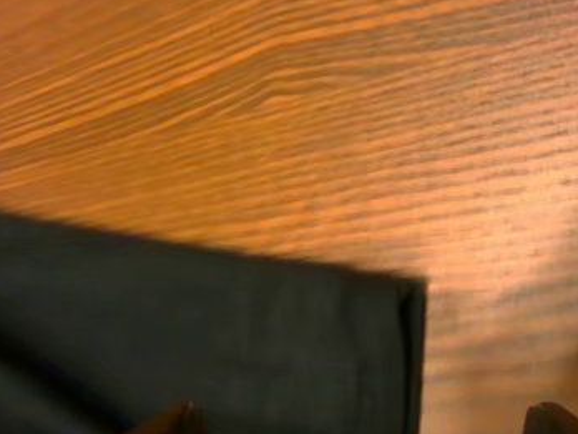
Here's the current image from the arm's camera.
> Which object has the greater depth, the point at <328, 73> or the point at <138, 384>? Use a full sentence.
Checking the point at <328, 73> against the point at <138, 384>, the farther from the camera turns out to be the point at <138, 384>.
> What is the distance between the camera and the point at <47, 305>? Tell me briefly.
The point at <47, 305> sits 10.7 inches from the camera.
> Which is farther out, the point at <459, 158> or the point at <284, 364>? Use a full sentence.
Between the point at <459, 158> and the point at <284, 364>, the more distant from the lens is the point at <284, 364>.
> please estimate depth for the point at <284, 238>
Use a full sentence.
Looking through the camera, the point at <284, 238> is about 8.2 inches away.
